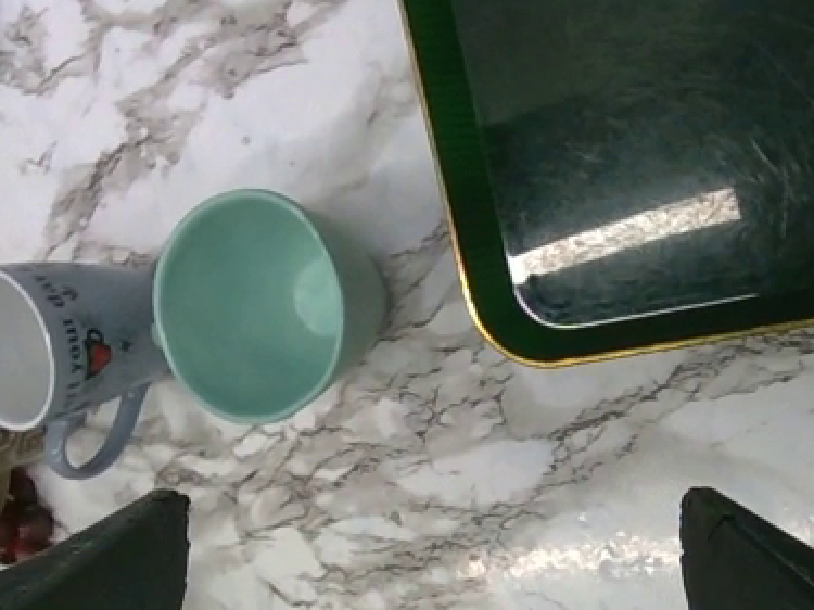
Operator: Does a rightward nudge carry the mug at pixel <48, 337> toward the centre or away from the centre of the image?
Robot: Toward the centre
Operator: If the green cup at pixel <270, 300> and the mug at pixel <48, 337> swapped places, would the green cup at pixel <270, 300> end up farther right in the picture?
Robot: No
